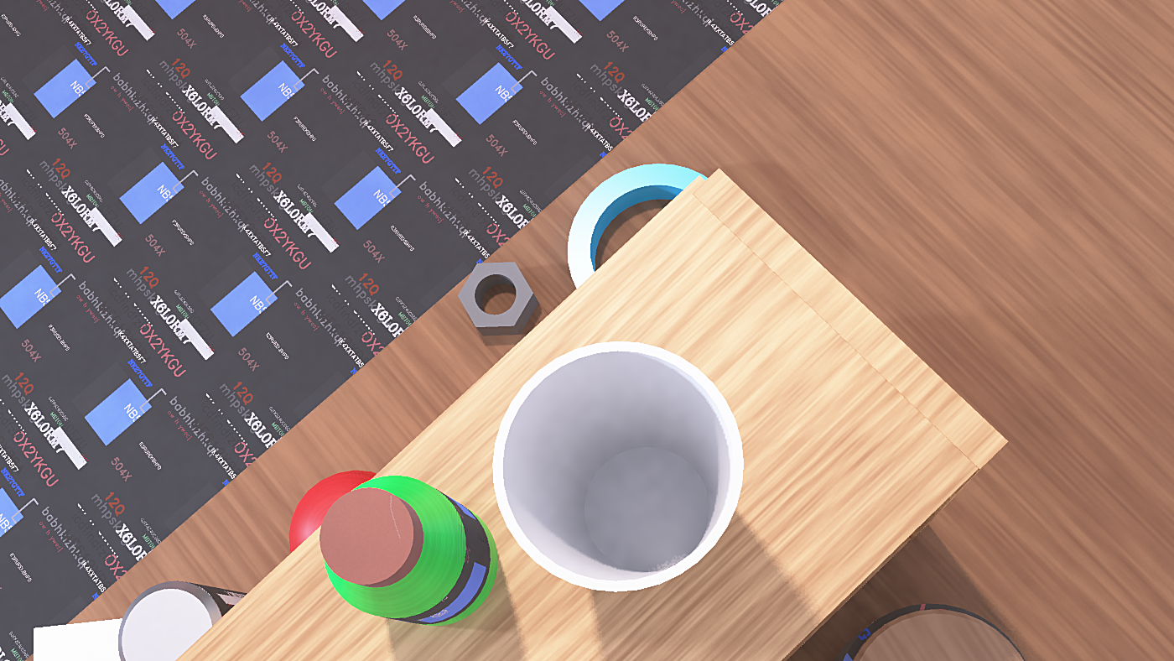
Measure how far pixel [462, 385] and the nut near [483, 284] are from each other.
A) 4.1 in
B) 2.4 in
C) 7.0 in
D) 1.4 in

B) 2.4 in

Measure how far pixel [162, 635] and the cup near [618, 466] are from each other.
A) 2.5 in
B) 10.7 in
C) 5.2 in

B) 10.7 in

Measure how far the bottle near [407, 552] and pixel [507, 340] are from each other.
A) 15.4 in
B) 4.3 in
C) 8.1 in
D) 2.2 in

A) 15.4 in

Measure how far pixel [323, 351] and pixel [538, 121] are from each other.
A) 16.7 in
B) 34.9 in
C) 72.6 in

A) 16.7 in

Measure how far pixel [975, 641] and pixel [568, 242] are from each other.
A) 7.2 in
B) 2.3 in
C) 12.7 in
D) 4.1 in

C) 12.7 in

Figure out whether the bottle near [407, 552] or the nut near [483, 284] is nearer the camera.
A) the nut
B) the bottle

B) the bottle

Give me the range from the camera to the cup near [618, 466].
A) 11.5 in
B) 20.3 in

B) 20.3 in

